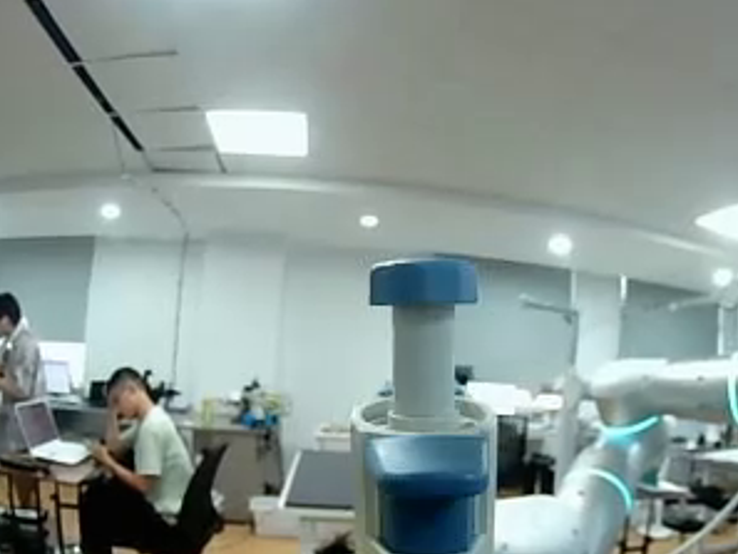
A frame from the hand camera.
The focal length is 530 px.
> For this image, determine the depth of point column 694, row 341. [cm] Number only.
595.2
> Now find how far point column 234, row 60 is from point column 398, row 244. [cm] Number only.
338.1
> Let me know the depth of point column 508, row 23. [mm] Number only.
1955
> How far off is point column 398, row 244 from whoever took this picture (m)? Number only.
5.507
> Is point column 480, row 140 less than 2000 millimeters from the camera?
no
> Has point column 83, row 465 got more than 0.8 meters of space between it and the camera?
yes
